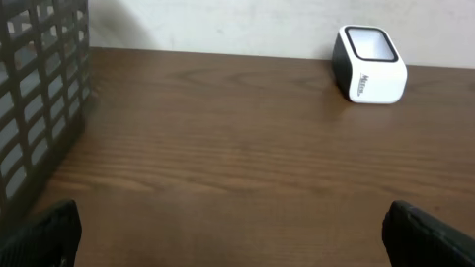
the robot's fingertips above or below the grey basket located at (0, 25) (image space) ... Below.
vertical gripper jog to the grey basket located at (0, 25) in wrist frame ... Up: 0.031 m.
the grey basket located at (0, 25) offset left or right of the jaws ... Left: 0.142 m.
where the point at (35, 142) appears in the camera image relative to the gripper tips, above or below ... Above.
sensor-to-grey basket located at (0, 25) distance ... 0.197 m.
